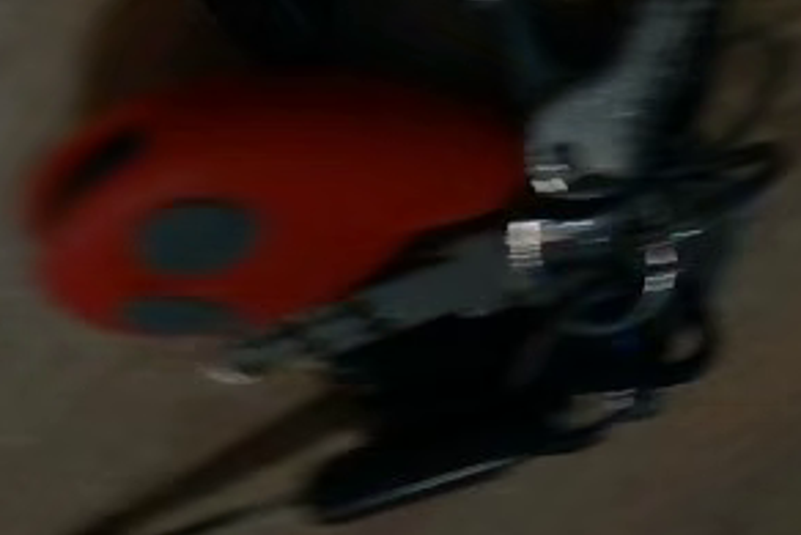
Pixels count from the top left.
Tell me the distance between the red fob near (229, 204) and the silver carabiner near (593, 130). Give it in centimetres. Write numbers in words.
four centimetres
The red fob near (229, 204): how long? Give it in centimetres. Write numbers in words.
five centimetres
